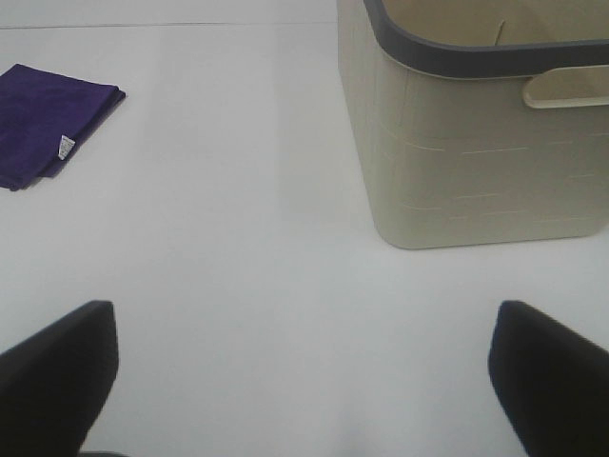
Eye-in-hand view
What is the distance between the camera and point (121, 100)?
58.6 centimeters
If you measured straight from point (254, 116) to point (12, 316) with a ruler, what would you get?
31.6 centimeters
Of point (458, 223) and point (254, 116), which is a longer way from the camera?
Point (254, 116)
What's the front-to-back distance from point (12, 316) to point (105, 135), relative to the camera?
14.5 centimeters
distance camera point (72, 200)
48.2 centimeters
